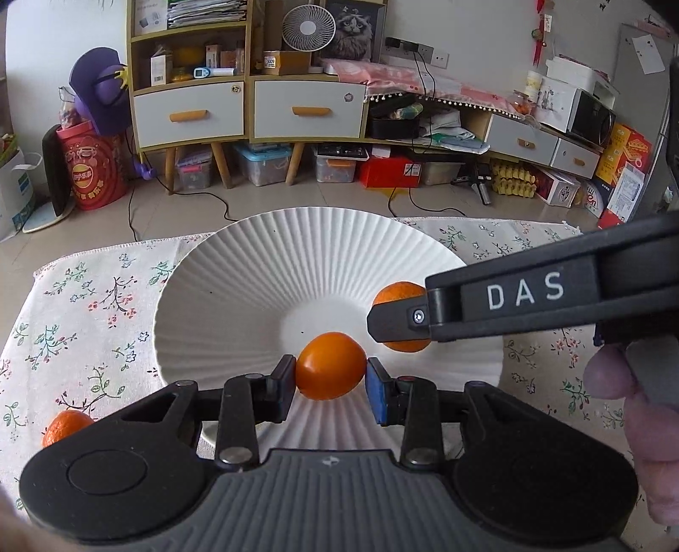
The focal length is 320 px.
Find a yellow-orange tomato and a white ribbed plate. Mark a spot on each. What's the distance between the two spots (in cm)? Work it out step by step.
Yellow-orange tomato: at (331, 364), depth ≈ 13.6 cm
White ribbed plate: at (279, 278), depth ≈ 22.7 cm
Difference across the image ≈ 5.5 cm
Depth difference = 22.7 - 13.6 = 9.1 cm
Straight-line distance = sqrt(difference across the image^2 + depth difference^2) = sqrt(5.5^2 + 9.1^2) = 10.6 cm
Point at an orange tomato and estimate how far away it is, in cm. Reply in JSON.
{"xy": [76, 420], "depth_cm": 11.7}
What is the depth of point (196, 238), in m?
0.280
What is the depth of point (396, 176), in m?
1.131
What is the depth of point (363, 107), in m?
0.923
